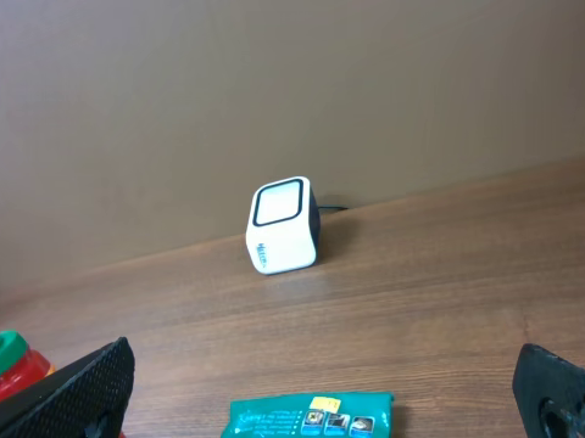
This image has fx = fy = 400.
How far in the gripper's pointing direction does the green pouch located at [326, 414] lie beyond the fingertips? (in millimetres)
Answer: about 124mm
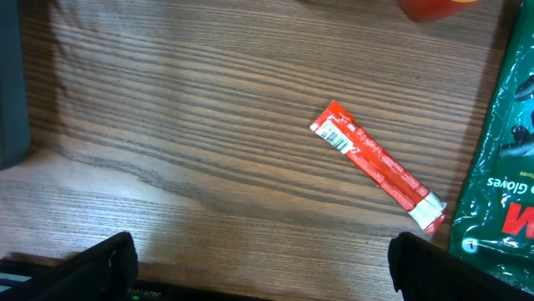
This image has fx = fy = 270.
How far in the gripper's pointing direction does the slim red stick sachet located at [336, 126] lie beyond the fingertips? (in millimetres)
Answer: about 159mm
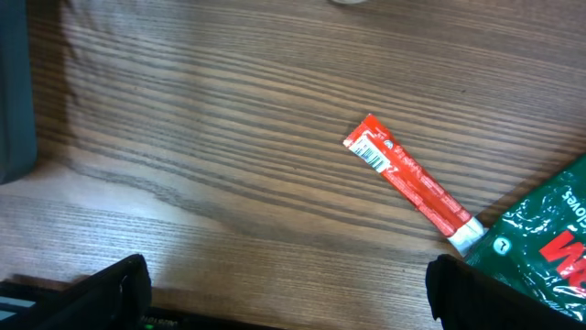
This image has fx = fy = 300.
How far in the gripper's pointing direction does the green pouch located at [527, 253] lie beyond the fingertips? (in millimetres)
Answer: about 120mm
